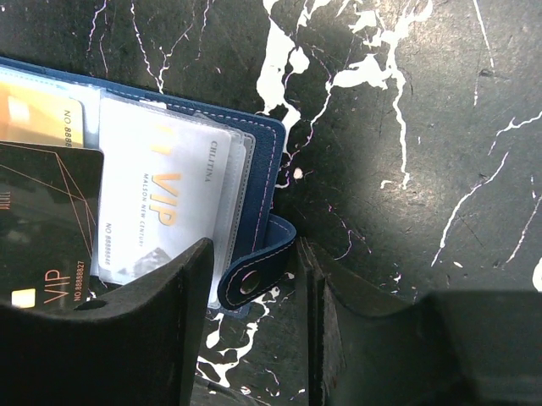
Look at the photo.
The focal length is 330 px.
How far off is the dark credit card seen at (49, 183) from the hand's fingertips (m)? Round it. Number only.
0.09

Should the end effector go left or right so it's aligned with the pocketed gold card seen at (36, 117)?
left

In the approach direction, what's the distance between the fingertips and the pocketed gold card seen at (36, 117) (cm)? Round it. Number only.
3

